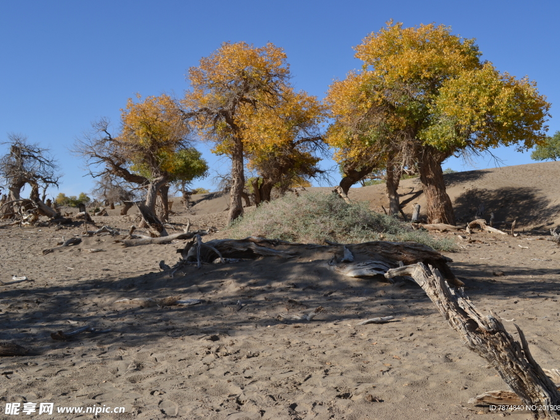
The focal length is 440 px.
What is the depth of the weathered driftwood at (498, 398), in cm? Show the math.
Opposite edges: (468, 401), (522, 401)
Physical size ≈ 37.8 cm
Size in pixels = 522 - 468 = 54 px
Depth = focal length * physical size / size in pixels = 440 * 37.8 / 54 = 308.0 cm
